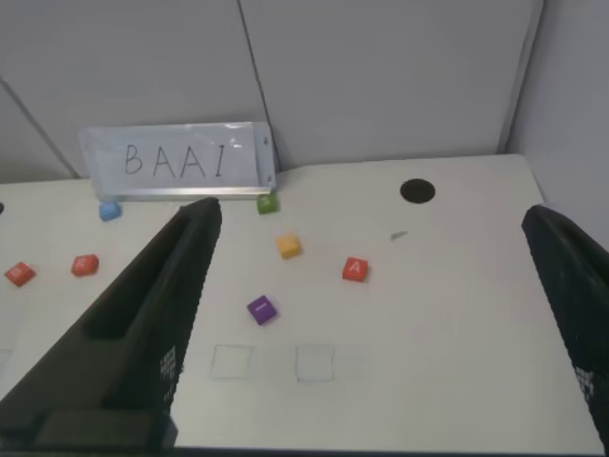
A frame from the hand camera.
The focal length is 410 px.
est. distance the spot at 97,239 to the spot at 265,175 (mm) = 307
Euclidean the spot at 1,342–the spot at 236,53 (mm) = 541
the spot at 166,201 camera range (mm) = 765
